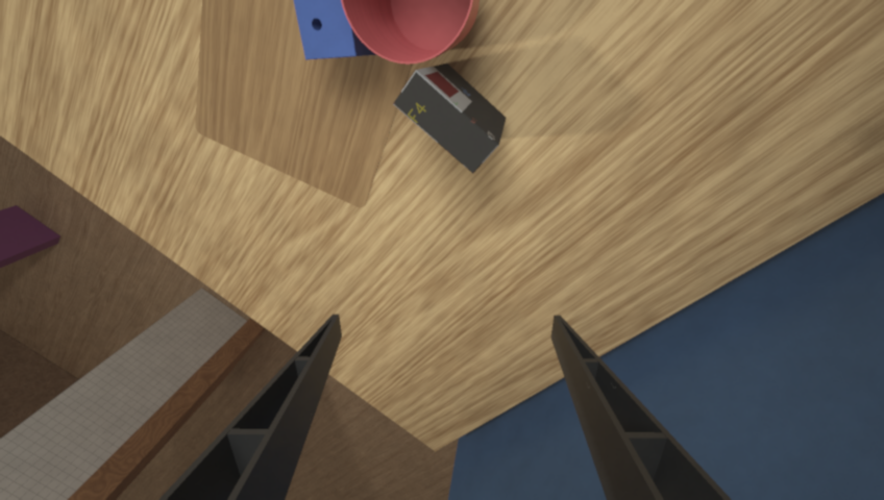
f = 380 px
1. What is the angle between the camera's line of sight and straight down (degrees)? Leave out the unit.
30
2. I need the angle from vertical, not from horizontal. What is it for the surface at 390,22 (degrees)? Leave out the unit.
6
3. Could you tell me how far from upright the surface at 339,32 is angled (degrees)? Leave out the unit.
90
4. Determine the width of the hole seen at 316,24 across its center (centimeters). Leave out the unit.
0.9
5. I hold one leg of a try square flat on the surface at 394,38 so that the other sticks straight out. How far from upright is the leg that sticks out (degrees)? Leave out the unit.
85
